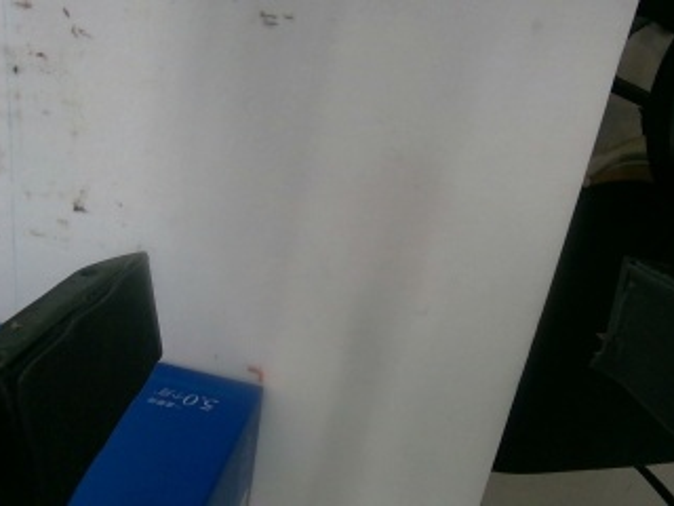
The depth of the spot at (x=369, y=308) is 25 centimetres.
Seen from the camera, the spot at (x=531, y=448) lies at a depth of 34 centimetres.
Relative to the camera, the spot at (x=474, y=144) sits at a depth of 22 centimetres.
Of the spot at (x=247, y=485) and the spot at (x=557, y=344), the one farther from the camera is the spot at (x=557, y=344).
